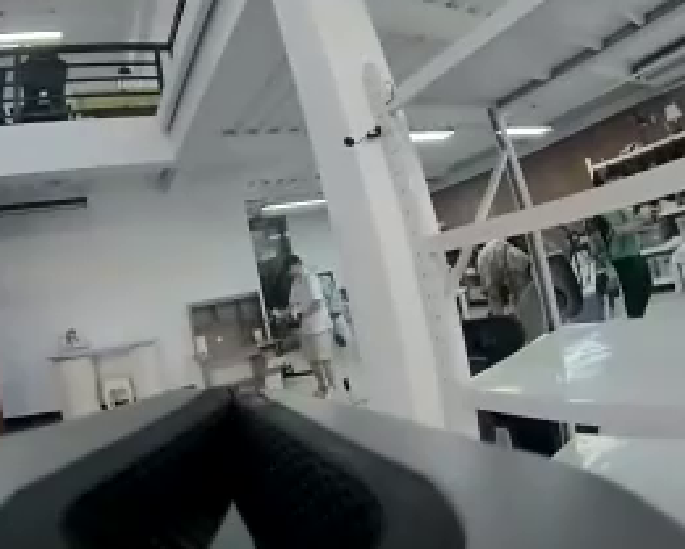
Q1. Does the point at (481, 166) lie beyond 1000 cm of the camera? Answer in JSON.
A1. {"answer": false}

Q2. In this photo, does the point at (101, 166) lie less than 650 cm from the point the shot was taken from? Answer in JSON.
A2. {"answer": true}

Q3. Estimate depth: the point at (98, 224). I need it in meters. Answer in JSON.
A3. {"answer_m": 3.874}

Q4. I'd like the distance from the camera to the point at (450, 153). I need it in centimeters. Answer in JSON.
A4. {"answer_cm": 523.6}

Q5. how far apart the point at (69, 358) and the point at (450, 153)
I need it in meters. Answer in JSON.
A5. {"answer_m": 5.207}

